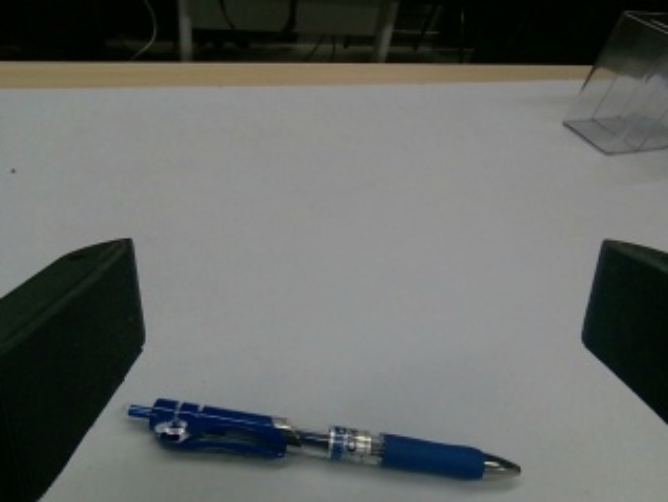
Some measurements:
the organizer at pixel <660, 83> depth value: 373 mm
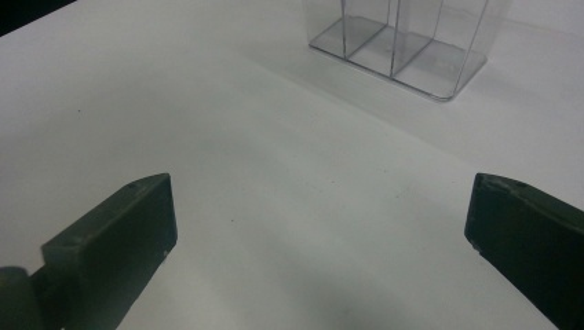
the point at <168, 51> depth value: 292 mm
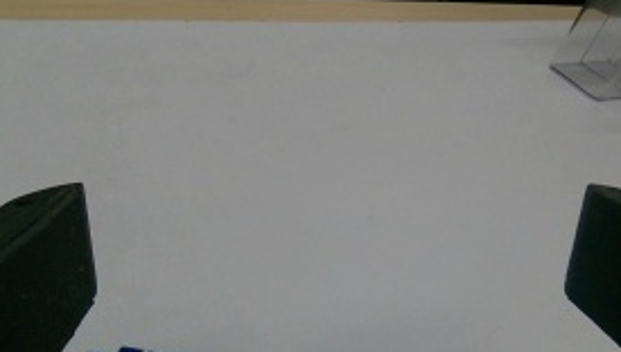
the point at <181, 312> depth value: 195 mm
